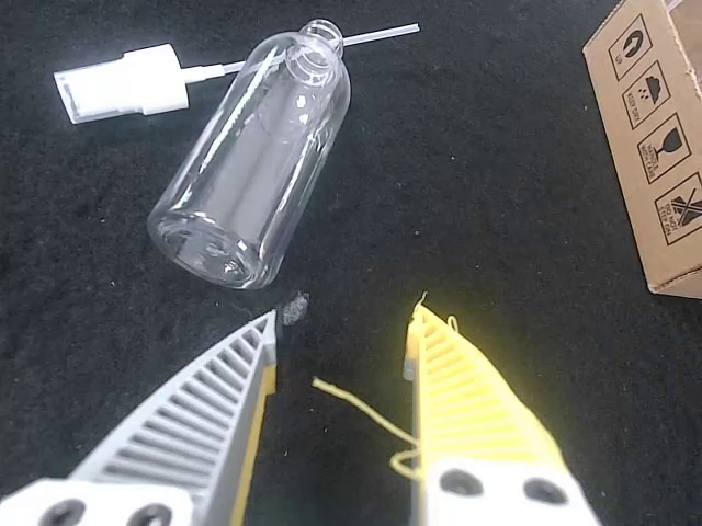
Prompt: Point (x=400, y=191) and point (x=396, y=48): which is further from the camera? Tell me briefly.
Response: Point (x=396, y=48) is further.

Prompt: What's nearer the camera in this picture, point (x=328, y=366) or point (x=667, y=47)? Tell me briefly.
Response: The nearer one is point (x=328, y=366).

Prompt: Looking at this photo, what's the depth of point (x=357, y=176) (meters)? Tell me briefly.
Response: Approximately 0.23 metres.

Prompt: Report the depth value at point (x=108, y=333). (in meters) Tell me briefly.
Response: Somewhere near 0.17 metres.

